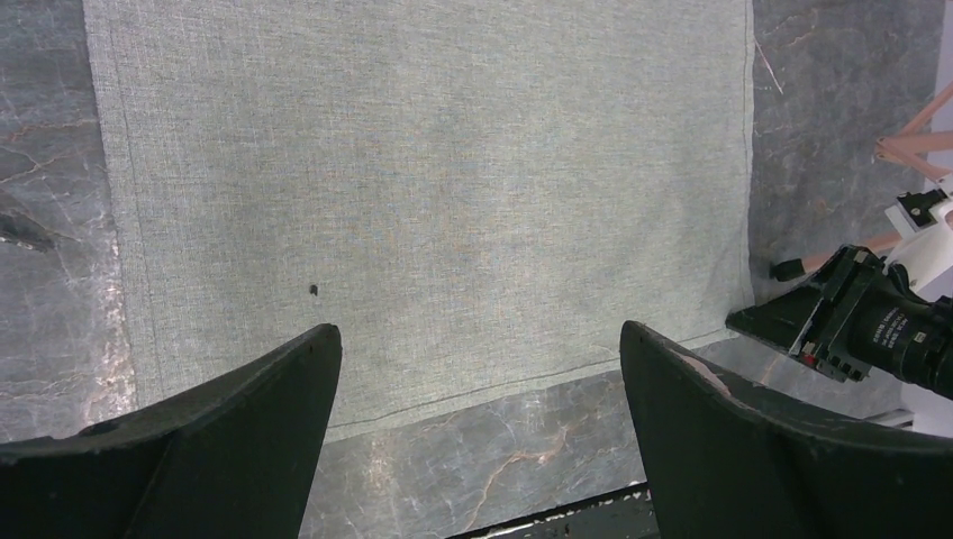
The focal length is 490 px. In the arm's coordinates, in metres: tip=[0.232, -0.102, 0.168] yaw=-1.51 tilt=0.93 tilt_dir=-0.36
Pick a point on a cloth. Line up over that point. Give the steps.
Cloth: pixel (468, 162)
Going straight down, the gripper lands at: (351, 289)
Offset right in the picture ≈ 0.076 m
Offset up in the picture ≈ 0.080 m
Picture right, in the arm's axes = (cos(yaw), sin(yaw)) = (cos(-1.51), sin(-1.51)) = (0.061, -0.998)
Picture up, in the arm's axes = (-sin(yaw), cos(yaw)) = (0.998, 0.061)
Move = offset right × picture right + offset up × picture up = 0.076 × (0.061, -0.998) + 0.080 × (0.998, 0.061) = (0.084, -0.071) m
Goal = tip + move = (0.232, -0.102) + (0.084, -0.071) = (0.316, -0.173) m
Distance to move = √(0.084² + (-0.071)²) = 0.110 m
Lined up already (within 0.02 m)? 0.110 ≥ 0.02, so no
